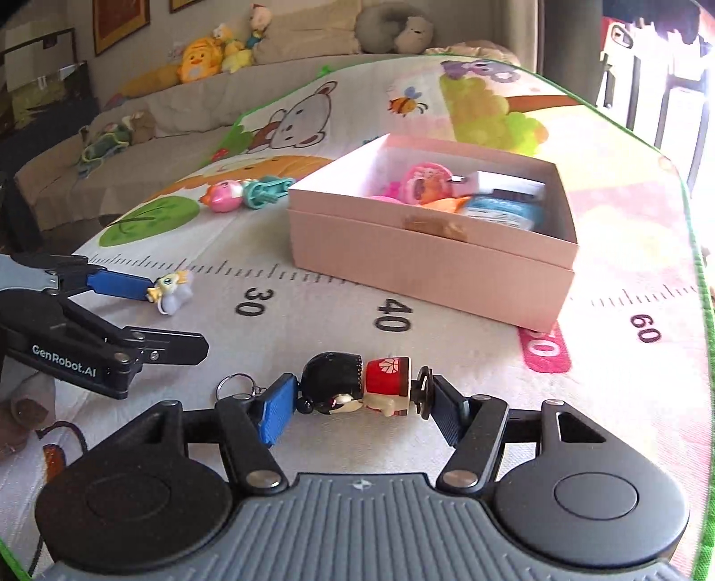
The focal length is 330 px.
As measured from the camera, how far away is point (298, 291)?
24.3 centimetres

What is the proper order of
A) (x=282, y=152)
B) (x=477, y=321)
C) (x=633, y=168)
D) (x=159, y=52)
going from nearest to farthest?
(x=477, y=321) < (x=633, y=168) < (x=282, y=152) < (x=159, y=52)

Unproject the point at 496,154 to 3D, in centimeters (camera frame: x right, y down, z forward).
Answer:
(14.3, -15.7, 31.2)

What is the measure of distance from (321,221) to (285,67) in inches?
50.64

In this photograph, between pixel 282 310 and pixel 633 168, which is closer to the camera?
pixel 282 310

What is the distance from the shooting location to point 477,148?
0.32 m

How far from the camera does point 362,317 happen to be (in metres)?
0.22

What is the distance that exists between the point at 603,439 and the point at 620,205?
0.38m

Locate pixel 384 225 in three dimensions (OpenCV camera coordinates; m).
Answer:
(0.013, -0.048, 0.206)

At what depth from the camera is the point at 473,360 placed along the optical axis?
0.623ft

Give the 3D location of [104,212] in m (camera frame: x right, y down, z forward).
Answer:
(-0.993, -0.340, 0.960)

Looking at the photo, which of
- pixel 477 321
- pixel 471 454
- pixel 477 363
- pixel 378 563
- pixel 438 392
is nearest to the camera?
pixel 378 563

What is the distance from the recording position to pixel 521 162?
0.30m

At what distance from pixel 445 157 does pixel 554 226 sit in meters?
0.16

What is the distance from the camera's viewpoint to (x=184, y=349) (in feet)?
0.53

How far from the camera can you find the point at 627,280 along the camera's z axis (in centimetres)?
23.3

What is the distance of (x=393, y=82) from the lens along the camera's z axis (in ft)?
1.85

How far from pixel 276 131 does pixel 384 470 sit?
0.80m

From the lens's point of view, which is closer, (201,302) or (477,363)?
(477,363)

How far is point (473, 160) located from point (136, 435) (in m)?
0.37

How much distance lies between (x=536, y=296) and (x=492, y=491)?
0.523ft

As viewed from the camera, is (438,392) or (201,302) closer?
(438,392)

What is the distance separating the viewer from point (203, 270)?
0.880ft
